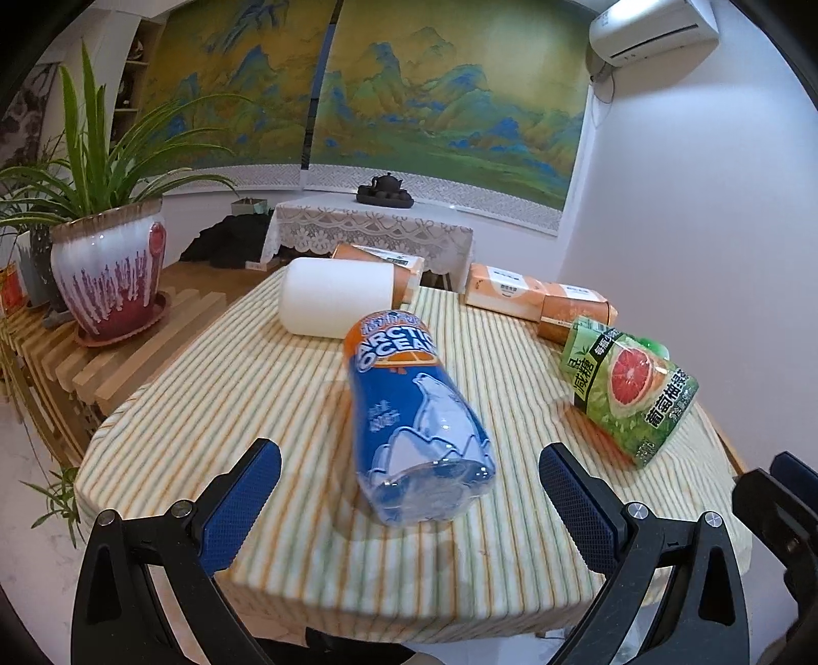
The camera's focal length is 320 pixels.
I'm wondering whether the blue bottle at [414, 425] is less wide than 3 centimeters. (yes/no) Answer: no
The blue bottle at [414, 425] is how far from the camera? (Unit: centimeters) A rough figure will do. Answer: approx. 13 centimeters
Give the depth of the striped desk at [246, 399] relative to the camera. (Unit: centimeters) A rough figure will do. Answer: approx. 20 centimeters
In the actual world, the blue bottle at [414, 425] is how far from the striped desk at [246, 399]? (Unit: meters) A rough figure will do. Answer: approx. 0.14 meters
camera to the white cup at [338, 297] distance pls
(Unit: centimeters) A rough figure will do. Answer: approx. 25 centimeters
